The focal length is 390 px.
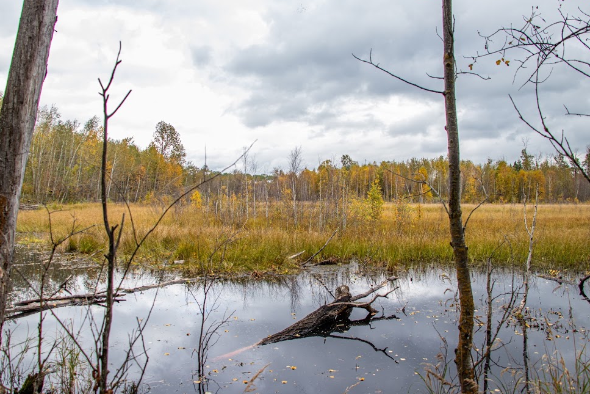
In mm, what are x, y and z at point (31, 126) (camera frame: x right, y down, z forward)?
(-2209, -588, 3270)

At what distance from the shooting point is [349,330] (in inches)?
219

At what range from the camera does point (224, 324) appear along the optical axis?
5649 mm

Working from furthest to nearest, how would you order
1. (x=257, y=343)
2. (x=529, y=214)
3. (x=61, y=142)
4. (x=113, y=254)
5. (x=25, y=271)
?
1. (x=61, y=142)
2. (x=529, y=214)
3. (x=25, y=271)
4. (x=257, y=343)
5. (x=113, y=254)

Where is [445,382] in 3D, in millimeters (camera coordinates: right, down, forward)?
(946, 1165, 2455)

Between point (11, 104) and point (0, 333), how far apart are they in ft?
6.15

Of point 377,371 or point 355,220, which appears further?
point 355,220

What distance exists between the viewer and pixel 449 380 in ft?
12.9

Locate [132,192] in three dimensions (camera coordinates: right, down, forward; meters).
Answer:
(-19.84, -0.52, 47.52)

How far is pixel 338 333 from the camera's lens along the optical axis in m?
5.43

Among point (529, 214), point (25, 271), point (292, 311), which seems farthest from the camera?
point (529, 214)

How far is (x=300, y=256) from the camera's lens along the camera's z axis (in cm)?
993

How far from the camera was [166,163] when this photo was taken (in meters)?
46.3

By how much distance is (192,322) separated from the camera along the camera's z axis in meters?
5.81

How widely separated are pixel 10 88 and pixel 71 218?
51.1ft

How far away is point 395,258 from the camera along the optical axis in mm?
9826

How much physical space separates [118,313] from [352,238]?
6888 millimetres

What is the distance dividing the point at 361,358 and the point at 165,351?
92.9 inches

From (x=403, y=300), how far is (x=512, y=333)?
74.5 inches

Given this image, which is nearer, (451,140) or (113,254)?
(113,254)

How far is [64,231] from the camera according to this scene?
1305cm

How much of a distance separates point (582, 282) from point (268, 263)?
637cm
